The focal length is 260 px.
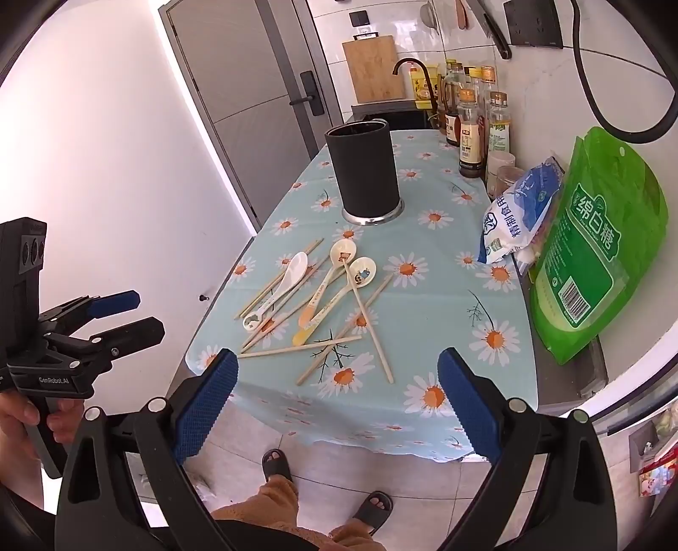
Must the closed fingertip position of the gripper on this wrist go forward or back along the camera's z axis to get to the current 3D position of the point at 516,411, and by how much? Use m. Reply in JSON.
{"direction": "back", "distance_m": 0.070}

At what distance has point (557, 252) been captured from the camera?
0.670ft

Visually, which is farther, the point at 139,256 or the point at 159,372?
the point at 159,372

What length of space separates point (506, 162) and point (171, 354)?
1813mm

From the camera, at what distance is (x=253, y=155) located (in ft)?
5.07

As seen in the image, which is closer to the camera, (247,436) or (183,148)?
(247,436)

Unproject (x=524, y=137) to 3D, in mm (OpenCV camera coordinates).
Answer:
(341, -261, 324)

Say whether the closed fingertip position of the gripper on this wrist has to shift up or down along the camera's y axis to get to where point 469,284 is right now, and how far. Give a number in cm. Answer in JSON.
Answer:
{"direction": "up", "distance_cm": 3.2}

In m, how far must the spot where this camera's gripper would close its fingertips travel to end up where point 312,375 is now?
0.17

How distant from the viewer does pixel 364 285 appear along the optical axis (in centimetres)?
35.2

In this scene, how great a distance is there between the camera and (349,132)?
41.5cm

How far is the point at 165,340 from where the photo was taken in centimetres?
133.2

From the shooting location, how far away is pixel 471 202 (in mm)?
428

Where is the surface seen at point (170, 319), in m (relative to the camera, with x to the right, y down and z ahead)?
(-1.031, 0.239, 1.374)

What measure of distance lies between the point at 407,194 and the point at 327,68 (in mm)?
1097

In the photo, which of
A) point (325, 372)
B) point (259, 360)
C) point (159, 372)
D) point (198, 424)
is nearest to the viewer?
point (198, 424)

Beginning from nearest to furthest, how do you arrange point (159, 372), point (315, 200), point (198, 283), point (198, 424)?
point (198, 424) < point (315, 200) < point (159, 372) < point (198, 283)

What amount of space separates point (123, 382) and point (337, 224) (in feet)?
4.82

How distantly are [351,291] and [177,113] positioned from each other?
1739 mm

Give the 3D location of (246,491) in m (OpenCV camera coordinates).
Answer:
(-0.421, 0.988, 0.868)

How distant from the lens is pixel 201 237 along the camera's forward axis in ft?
5.21

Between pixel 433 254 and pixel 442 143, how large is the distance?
0.51 meters

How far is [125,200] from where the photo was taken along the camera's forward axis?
1.01 metres

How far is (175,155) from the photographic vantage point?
127.4 cm

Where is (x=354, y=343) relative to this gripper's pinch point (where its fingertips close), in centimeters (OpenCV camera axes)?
(2.1, 3.6, 17.3)

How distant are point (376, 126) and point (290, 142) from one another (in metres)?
1.24

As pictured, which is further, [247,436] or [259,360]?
[247,436]
